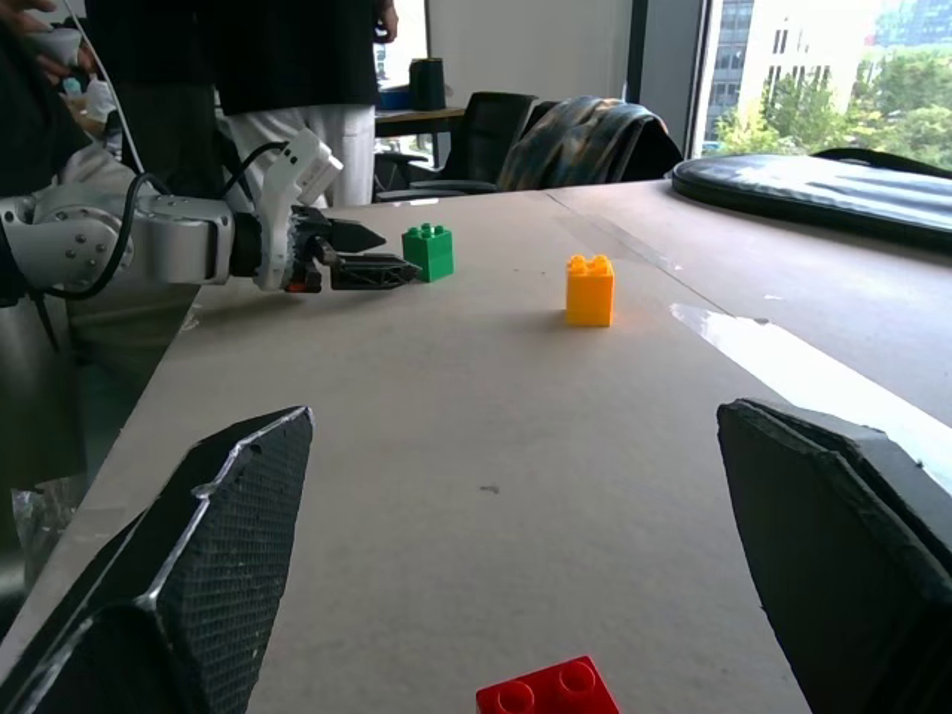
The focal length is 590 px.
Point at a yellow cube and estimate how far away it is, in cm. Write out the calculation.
Position in the image: (591, 287)
Endpoints: (590, 259), (590, 326)
Size in the image = 326 - 259 = 67 px
Actual size ≈ 4.7 cm
Depth = focal length * actual size / size in the image = 590 * 4.7 / 67 = 41.4 cm
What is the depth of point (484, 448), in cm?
28.5
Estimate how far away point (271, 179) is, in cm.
41.4
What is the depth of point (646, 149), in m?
1.061
